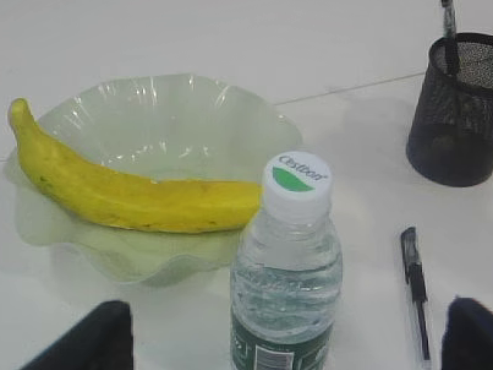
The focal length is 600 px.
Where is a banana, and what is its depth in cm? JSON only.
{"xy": [107, 196], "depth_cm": 44.7}
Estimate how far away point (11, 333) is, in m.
0.402
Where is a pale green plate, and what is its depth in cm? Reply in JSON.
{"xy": [171, 126], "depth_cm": 53.0}
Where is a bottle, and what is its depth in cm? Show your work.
Pixel: (285, 271)
Endpoints: (232, 275), (340, 283)
Size in the image = sqrt((340 - 232)^2 + (283 - 275)^2) = 108 px
Actual size ≈ 5.6 cm
Depth = focal length * actual size / size in the image = 600 * 5.6 / 108 = 31.1 cm
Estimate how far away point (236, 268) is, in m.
0.311
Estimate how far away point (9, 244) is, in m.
0.456
